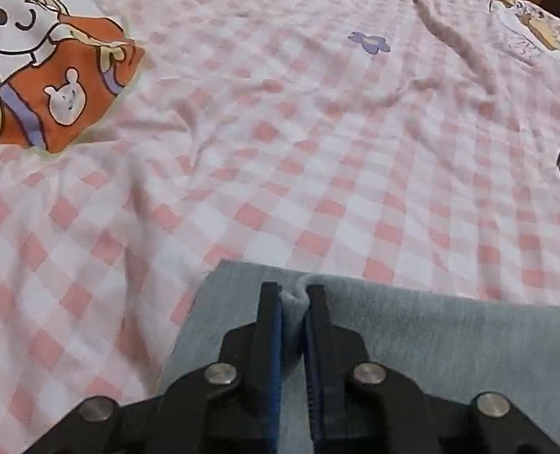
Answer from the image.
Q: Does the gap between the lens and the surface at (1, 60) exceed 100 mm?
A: Yes.
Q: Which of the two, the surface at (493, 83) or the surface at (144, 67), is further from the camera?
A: The surface at (493, 83).
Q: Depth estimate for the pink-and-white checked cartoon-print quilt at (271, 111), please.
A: Approximately 323 mm.
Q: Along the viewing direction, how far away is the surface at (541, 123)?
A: Approximately 393 mm.
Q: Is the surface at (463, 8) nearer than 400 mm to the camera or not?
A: No.
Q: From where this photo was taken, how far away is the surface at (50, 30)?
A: Approximately 270 mm.
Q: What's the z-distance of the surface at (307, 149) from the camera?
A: Approximately 297 mm.
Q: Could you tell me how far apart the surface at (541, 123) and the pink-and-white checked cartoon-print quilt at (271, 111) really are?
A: Approximately 330 mm.
